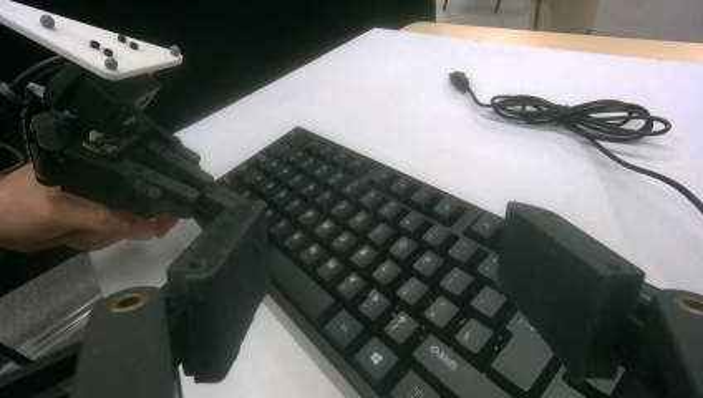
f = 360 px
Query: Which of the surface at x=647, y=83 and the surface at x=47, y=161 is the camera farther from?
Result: The surface at x=647, y=83 is the farther one.
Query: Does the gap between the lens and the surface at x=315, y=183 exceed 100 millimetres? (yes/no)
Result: Yes
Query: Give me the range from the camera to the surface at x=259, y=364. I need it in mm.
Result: About 204 millimetres.
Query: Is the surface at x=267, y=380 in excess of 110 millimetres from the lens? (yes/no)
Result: Yes
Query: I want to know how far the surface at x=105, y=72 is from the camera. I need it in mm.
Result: The camera is 188 millimetres from the surface at x=105, y=72.
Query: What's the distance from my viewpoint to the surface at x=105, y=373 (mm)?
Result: Maybe 49 millimetres.
